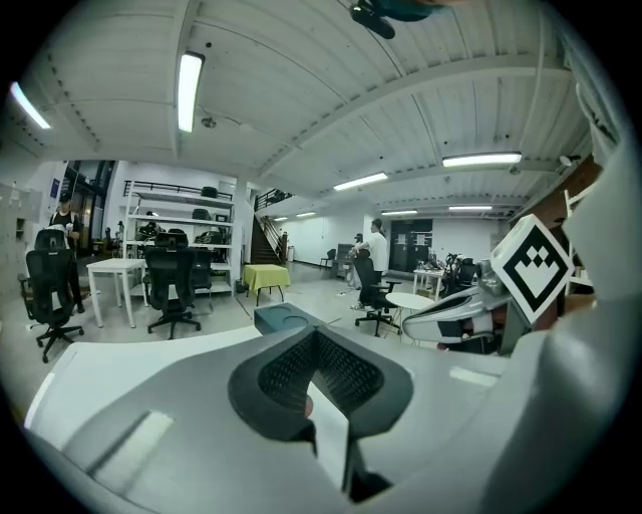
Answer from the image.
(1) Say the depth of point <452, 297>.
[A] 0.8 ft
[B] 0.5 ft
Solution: [B] 0.5 ft
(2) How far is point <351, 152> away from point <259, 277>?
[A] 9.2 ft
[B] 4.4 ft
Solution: [A] 9.2 ft
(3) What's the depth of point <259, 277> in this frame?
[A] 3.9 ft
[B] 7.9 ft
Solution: [B] 7.9 ft
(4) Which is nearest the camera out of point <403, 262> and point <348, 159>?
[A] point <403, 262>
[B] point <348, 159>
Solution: [B] point <348, 159>
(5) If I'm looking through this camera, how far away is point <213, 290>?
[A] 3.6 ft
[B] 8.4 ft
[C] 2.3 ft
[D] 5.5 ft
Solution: [B] 8.4 ft
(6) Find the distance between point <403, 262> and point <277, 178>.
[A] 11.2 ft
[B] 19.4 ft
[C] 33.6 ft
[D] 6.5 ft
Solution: [B] 19.4 ft
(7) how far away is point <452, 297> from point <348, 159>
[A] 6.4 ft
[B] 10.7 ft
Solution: [B] 10.7 ft
